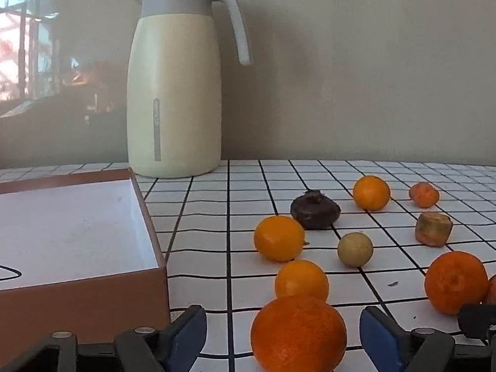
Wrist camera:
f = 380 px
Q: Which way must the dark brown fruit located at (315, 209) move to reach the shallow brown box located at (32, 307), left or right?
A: left
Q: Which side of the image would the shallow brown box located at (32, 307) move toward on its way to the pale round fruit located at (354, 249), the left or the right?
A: right
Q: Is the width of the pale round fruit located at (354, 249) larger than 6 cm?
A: no
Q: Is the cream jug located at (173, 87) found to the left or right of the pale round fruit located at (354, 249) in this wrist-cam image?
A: left
